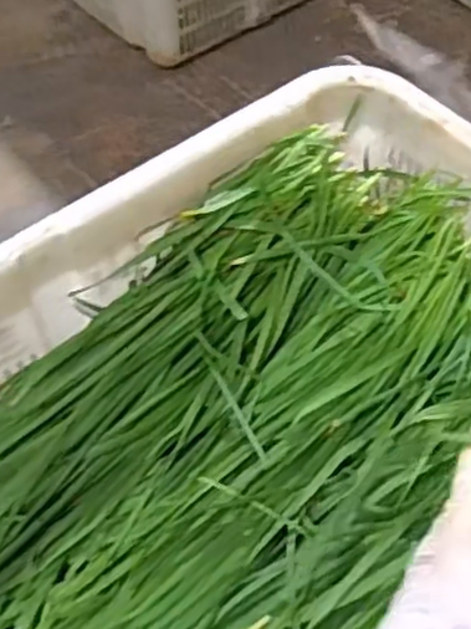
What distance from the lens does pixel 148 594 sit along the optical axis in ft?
1.88

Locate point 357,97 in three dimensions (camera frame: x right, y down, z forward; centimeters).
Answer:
(10.8, -19.3, 69.9)

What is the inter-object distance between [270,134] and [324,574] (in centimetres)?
34.4

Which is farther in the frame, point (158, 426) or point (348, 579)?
point (158, 426)

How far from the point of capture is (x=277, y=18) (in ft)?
4.41

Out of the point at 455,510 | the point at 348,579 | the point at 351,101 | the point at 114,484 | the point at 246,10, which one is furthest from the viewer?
the point at 246,10

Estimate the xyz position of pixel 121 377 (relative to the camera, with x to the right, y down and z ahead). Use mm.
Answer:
(-86, 46, 641)

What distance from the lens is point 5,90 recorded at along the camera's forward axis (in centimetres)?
126.0

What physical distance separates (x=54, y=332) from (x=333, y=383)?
0.735ft

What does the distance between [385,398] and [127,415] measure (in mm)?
196

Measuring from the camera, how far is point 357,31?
52.85 inches

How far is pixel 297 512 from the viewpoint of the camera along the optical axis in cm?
57.5

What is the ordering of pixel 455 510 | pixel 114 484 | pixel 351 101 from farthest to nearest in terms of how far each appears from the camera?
1. pixel 351 101
2. pixel 114 484
3. pixel 455 510

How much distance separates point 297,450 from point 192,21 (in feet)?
2.73

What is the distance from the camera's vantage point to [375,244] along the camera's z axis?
2.157 ft

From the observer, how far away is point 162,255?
0.68 metres

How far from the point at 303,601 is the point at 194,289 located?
24.1cm

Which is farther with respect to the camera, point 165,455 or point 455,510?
point 165,455

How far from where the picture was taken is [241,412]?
2.009 feet

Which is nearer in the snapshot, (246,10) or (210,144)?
(210,144)

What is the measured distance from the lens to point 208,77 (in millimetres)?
1274

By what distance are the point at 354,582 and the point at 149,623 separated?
0.14 m

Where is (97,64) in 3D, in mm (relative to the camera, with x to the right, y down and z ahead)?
(-217, -395, 1268)
